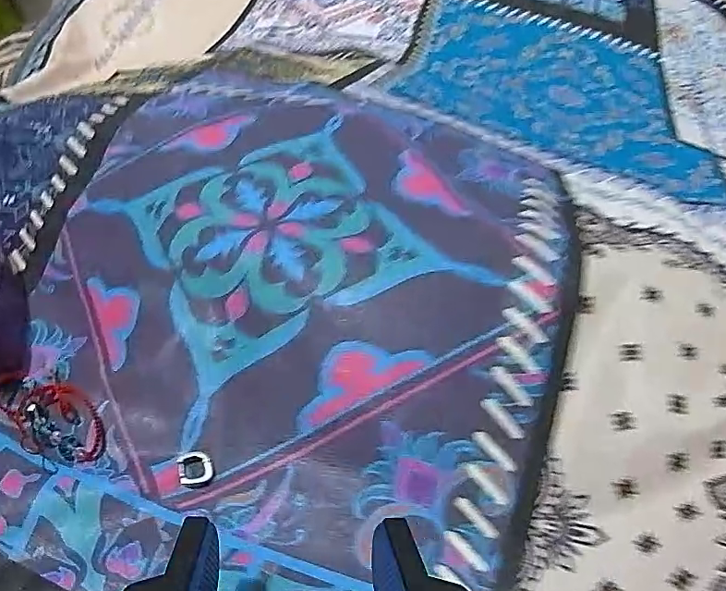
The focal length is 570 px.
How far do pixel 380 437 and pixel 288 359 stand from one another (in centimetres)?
3.7

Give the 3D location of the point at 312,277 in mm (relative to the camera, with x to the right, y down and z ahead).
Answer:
(-16, -6, 183)

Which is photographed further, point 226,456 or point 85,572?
point 226,456

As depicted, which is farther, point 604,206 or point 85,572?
point 604,206

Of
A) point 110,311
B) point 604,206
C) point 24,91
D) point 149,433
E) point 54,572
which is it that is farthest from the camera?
point 24,91

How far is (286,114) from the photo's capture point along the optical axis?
0.792 ft

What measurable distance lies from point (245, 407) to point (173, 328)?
0.125 feet

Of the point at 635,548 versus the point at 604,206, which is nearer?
the point at 635,548

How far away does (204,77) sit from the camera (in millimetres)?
287

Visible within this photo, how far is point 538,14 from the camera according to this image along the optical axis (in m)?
0.49

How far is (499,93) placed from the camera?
0.41 meters

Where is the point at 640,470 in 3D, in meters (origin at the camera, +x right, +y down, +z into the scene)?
(0.085, 0.048, 0.151)

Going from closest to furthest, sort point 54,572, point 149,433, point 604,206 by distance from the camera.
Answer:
point 54,572
point 149,433
point 604,206

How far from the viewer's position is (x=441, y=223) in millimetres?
200

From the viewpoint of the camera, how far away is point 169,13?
0.50 metres

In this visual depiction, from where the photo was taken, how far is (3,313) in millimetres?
171

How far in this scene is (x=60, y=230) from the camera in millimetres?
213

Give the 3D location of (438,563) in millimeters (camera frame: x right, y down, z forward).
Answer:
(23, 73, 145)

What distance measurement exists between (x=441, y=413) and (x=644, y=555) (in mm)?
75

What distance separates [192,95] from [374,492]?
0.663 feet

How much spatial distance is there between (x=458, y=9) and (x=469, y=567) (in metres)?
0.49

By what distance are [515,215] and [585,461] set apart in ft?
0.30

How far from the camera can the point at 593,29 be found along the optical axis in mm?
482
